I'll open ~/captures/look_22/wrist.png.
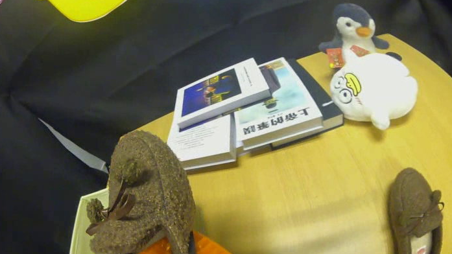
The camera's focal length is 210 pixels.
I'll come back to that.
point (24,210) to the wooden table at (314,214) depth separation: 164 mm
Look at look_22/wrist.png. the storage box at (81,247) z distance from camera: 235 mm
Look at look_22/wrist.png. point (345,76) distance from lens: 362 mm
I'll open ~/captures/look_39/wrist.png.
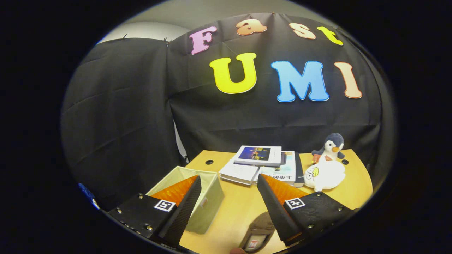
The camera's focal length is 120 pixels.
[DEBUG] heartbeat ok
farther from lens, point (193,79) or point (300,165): point (193,79)
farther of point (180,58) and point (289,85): point (180,58)
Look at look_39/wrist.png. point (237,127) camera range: 798 mm
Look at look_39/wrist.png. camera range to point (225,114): 802 mm
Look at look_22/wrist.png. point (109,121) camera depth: 781 mm
